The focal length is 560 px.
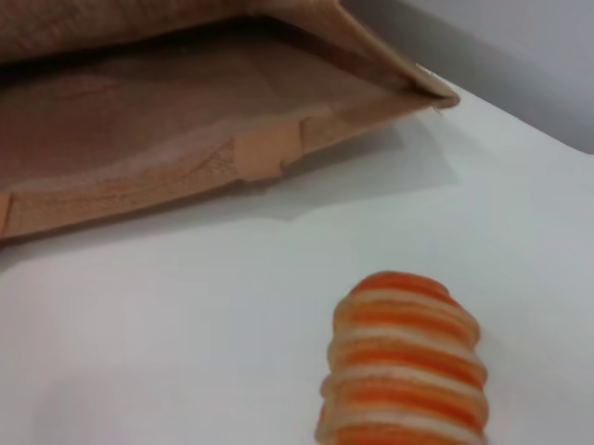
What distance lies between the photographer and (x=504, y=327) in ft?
0.855

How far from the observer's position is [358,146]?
35.3 centimetres

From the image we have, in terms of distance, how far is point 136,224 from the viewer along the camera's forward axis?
0.998 ft

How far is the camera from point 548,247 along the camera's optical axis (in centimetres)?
29.5

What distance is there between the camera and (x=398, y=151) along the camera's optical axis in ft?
1.149

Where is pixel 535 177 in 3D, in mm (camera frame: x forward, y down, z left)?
(334, -27, -137)

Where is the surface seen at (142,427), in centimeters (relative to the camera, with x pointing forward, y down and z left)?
(22.6, 8.1, 6.4)

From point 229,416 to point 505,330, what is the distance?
129mm

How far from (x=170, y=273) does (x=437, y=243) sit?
139 millimetres

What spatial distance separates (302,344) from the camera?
25.3 cm

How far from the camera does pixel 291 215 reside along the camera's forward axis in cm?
31.0

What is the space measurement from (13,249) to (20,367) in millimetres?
73

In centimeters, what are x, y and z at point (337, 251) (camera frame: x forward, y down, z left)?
(29.2, 1.5, -1.8)

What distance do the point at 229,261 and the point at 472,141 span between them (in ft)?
0.581

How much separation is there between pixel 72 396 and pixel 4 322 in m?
0.055

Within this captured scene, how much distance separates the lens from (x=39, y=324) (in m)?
0.259

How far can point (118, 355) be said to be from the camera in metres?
0.248

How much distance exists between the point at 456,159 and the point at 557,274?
0.096 meters

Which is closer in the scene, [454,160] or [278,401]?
[278,401]

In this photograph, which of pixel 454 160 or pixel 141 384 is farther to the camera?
pixel 454 160
